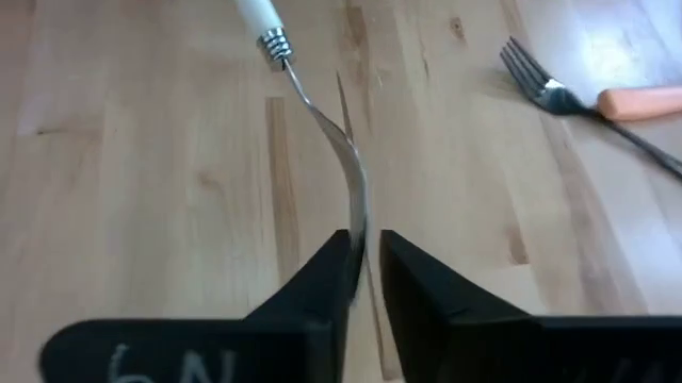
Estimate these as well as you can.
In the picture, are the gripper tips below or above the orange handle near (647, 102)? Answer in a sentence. In the picture, the gripper tips are below the orange handle near (647, 102).
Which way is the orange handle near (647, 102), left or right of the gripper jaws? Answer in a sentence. Relative to my fingers, the orange handle near (647, 102) is on my right.
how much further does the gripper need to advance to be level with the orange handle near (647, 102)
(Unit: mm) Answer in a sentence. Measured along the approach axis, the fingertips are short of the orange handle near (647, 102) by 118 mm.
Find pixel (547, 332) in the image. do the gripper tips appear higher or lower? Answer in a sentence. In the image, the gripper tips appear higher than pixel (547, 332).
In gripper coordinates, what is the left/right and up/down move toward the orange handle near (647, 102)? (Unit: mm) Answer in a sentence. Aligning the claw with the orange handle near (647, 102) in gripper coordinates takes 175 mm to the right and 33 mm up.
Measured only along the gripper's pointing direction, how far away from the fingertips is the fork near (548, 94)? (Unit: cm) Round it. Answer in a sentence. Only counting the approach direction, the fork near (548, 94) is forward of the fingertip plane by 13 cm.
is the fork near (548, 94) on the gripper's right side Yes.
